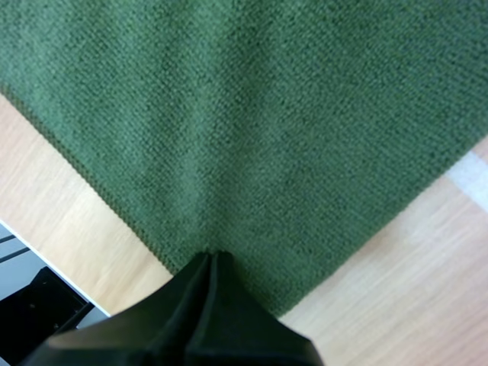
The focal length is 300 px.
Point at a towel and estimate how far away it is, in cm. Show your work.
Pixel: (267, 113)
Edge pixels: (65, 157), (460, 157)
Apparent size = 460 − 65 = 395 px
Physical size ≈ 14.2 cm
Depth = focal length × physical size ÷ apparent size = 300 × 14.2 ÷ 395 = 10.8 cm
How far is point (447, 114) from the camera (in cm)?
9.3
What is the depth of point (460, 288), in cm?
11.0
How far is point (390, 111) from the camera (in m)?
0.096
